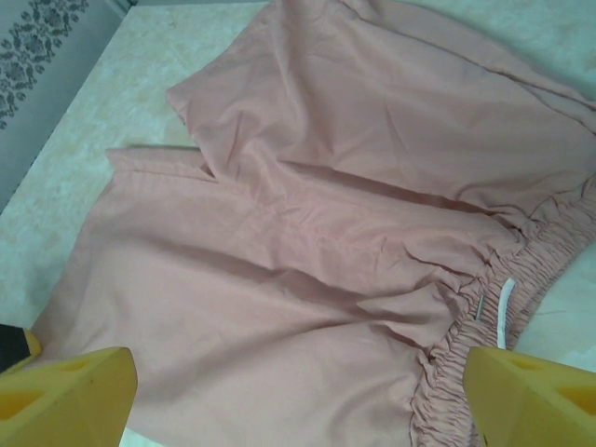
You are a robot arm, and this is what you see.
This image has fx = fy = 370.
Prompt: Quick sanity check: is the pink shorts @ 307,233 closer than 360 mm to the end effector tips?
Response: yes

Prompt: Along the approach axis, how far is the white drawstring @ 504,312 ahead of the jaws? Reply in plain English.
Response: The fingertips would draw even with the white drawstring @ 504,312 after a forward move of 154 mm.

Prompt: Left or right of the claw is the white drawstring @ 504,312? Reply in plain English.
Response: In the photo, the white drawstring @ 504,312 is found to the right of the gripper.

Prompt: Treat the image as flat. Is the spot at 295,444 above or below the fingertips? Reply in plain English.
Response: The spot at 295,444 appears below the fingertips in the image.

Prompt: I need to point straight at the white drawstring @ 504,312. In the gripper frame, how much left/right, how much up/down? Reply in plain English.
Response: The alignment correction needed for the white drawstring @ 504,312 in gripper coordinates is 159 mm to the right and 108 mm down.

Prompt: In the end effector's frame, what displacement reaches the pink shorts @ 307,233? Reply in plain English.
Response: The fingertips will meet the pink shorts @ 307,233 after a gripper-frame move of 10 mm to the right, 94 mm down and 262 mm forward.

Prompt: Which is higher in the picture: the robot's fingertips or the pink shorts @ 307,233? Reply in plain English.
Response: The pink shorts @ 307,233 is higher in the picture.

